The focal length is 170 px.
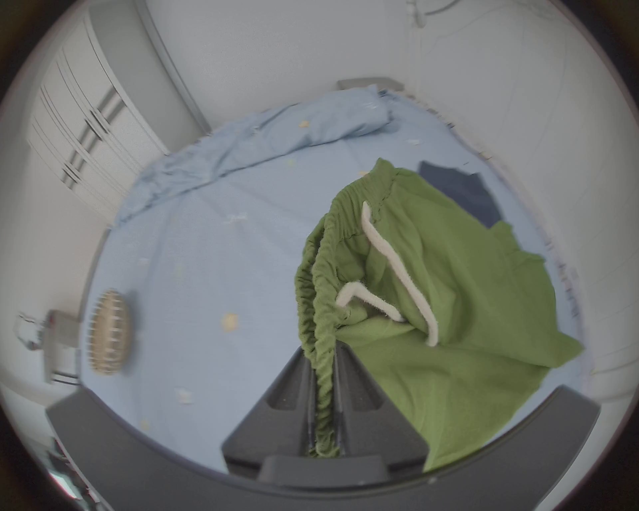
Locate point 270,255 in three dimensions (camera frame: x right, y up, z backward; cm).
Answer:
(-9.2, 0.2, -32.5)

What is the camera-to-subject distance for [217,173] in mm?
494

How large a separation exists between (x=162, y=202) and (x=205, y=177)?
0.27 metres

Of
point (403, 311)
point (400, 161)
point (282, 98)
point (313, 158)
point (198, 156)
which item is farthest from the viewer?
point (282, 98)

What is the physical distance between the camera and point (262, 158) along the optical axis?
0.48 meters

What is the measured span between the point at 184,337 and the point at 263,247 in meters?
0.26

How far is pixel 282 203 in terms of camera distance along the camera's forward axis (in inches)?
14.99

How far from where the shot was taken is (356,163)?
40.1 cm

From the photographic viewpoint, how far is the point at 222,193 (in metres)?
0.46

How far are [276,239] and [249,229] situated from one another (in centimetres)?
7.9

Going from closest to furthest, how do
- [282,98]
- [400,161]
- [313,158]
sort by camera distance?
[400,161] → [313,158] → [282,98]

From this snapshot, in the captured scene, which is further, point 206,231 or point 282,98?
point 282,98

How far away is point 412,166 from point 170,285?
0.67 metres

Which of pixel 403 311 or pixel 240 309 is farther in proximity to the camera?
pixel 240 309

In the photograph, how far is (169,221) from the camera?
0.47 m

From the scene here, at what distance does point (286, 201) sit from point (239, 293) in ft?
0.73

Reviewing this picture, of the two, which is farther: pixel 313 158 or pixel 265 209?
pixel 313 158

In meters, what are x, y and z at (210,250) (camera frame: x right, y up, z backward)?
(-0.251, 0.012, -0.362)

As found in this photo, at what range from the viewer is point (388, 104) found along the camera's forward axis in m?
0.56

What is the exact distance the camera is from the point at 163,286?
0.35 meters

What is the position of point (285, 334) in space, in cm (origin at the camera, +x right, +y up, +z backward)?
(-5.3, -12.3, -25.4)

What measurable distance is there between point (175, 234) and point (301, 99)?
129.5 centimetres

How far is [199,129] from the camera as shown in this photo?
1.09m
